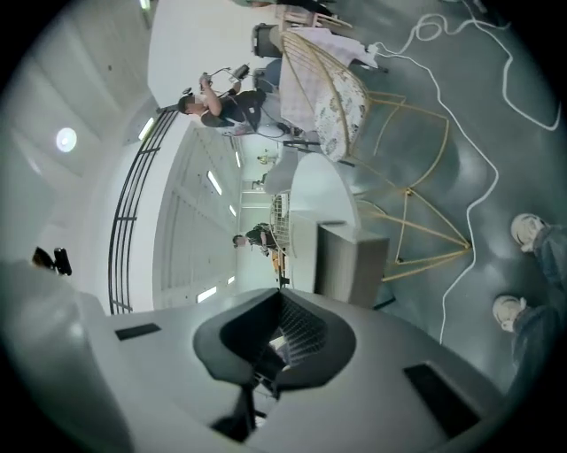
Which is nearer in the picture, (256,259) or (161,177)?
(161,177)

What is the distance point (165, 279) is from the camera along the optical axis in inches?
72.63

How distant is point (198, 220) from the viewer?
3.27 metres

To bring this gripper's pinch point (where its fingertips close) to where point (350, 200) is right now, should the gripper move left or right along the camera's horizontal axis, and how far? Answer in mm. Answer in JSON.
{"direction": "right", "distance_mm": 103}

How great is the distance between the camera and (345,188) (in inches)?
7.23

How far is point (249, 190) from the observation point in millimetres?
6000

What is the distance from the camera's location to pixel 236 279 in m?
5.28

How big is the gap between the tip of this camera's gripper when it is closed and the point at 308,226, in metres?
0.12

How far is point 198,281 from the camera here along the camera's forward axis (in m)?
3.06

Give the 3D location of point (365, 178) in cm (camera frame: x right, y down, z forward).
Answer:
(67.1, -36.7, 95.0)

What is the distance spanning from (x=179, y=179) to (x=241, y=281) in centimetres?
451.3

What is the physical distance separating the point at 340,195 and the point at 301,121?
1.04 m

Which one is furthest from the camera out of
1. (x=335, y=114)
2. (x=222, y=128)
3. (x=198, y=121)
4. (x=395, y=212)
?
(x=198, y=121)

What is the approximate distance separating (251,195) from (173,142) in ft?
13.68

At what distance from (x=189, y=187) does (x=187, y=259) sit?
1.71 m

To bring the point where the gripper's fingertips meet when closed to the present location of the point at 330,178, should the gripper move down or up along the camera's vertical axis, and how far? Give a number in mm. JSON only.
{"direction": "up", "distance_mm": 134}

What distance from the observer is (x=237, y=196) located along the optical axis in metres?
5.92

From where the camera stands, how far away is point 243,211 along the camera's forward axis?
5902 mm

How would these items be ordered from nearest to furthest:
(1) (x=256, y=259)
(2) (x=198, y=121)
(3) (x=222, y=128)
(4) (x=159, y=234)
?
(3) (x=222, y=128), (4) (x=159, y=234), (2) (x=198, y=121), (1) (x=256, y=259)

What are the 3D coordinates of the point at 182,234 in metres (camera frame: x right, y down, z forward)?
(-2.178, 0.248, 2.544)

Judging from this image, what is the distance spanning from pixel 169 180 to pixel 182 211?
3.179ft

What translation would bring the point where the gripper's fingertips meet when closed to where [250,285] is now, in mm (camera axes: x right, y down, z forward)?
(-1340, 2555, 5168)

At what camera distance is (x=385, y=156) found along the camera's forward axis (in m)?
0.70

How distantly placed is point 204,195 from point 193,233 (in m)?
1.23

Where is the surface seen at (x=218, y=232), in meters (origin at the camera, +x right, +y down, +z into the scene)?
(-2.380, 0.322, 4.712)

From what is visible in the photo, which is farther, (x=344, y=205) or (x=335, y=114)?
(x=335, y=114)

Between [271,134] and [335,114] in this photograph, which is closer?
[335,114]
